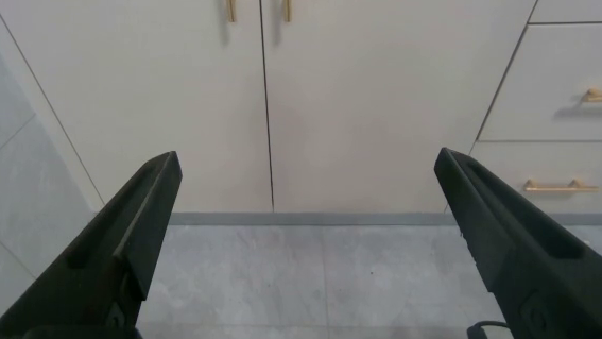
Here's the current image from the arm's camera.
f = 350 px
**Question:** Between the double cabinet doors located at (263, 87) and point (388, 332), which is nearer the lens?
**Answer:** double cabinet doors located at (263, 87)

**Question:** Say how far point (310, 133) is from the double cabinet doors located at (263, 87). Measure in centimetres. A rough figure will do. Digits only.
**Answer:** 13

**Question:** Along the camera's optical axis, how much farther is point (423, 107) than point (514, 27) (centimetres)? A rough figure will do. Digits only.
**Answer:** 9

